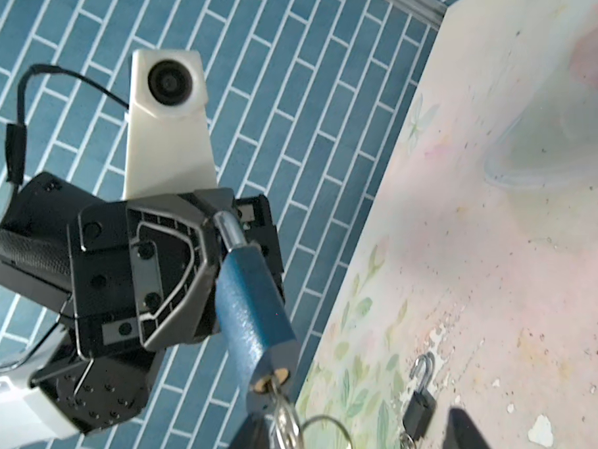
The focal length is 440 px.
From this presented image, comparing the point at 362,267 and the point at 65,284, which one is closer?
the point at 65,284

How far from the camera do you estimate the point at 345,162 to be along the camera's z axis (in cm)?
79.3

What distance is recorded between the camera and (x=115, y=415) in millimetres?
310

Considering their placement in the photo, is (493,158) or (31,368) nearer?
(31,368)

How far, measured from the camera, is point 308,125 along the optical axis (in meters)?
0.776

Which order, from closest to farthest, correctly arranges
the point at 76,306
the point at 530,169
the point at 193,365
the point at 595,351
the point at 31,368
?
the point at 76,306, the point at 595,351, the point at 31,368, the point at 530,169, the point at 193,365

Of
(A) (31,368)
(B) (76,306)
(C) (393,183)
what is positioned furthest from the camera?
(C) (393,183)

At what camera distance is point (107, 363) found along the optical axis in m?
0.292

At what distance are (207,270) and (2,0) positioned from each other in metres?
0.739

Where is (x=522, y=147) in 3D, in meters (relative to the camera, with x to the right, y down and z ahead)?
(0.216, -0.069, 0.401)

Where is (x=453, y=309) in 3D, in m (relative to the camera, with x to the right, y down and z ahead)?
(0.152, 0.076, 0.426)

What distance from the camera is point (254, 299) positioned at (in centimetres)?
13.4

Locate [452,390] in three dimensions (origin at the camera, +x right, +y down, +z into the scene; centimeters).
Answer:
(13.6, 13.4, 39.0)

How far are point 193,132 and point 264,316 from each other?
0.411 feet

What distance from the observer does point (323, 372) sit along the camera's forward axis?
2.290ft

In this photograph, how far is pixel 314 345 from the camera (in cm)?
82.8

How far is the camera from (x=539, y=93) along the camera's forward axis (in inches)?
15.79

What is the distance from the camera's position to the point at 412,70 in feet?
2.590

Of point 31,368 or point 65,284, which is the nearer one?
point 65,284

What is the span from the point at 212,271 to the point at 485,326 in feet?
0.962

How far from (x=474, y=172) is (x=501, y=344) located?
0.189 meters

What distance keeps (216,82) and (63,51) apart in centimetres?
22.8

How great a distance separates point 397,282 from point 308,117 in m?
0.340
